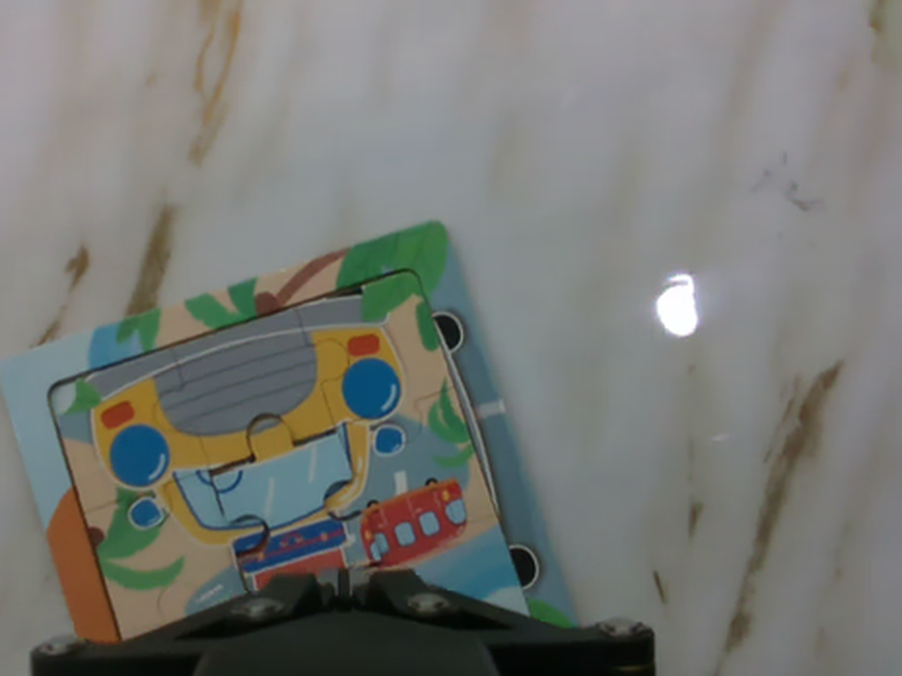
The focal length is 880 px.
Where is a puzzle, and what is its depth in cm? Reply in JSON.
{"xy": [273, 416], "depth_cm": 27.3}
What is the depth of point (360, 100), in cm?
28.4
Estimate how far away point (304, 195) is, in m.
0.282
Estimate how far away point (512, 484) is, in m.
0.274
